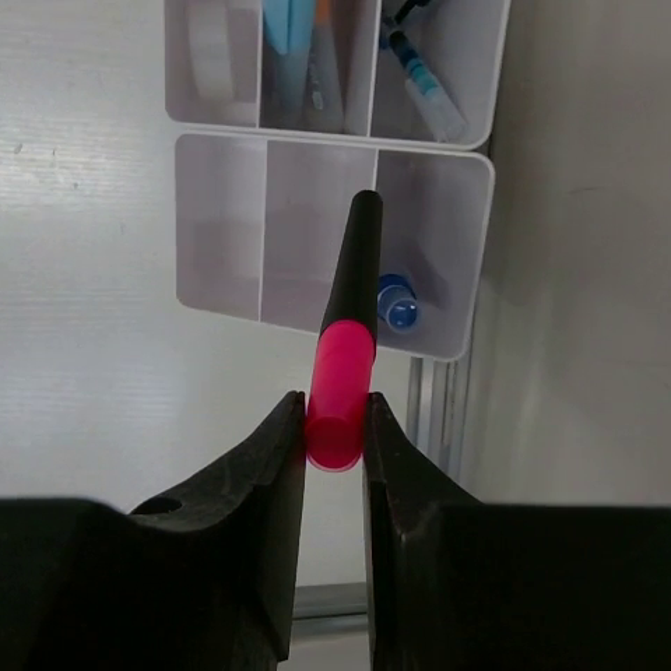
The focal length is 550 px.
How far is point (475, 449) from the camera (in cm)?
40.5
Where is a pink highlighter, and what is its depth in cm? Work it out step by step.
Location: (345, 350)
Opposite edges: (322, 327), (376, 334)
Apparent span = sqrt((376 - 322)**2 + (334 - 327)**2) = 54 px
Physical span ~ 1.5 cm
Depth = focal length * physical span / apparent span = 550 * 1.5 / 54 = 15.3 cm
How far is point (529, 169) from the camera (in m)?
0.339
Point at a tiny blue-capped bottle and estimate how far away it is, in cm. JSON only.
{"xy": [397, 304], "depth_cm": 25.5}
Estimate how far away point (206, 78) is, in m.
0.288
